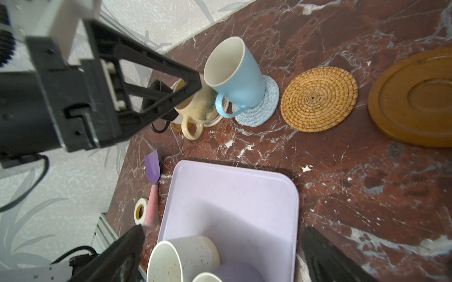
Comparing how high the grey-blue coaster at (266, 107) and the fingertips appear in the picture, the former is higher.
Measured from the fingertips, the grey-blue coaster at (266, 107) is 26 cm away.
